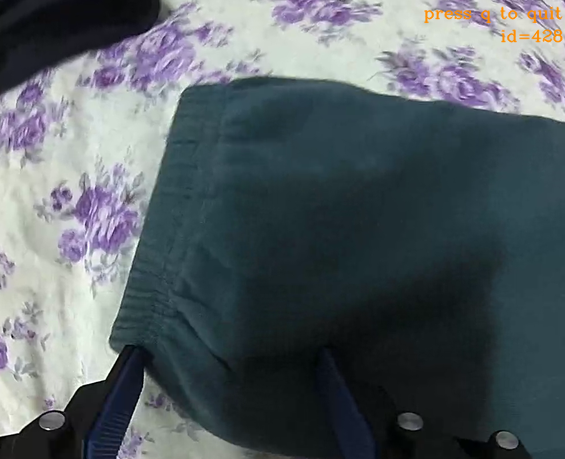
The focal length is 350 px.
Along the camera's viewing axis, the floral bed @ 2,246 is 0.126 m out.
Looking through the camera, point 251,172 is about 0.121 m away.
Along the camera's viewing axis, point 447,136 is 0.127 m out.
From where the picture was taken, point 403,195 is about 0.121 m away.
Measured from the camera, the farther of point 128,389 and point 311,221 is point 311,221.
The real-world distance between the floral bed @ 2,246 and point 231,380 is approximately 0.123 m.
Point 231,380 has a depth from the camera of 0.108 m.
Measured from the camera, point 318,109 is 0.128 m away.
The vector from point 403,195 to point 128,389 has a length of 0.112 m.
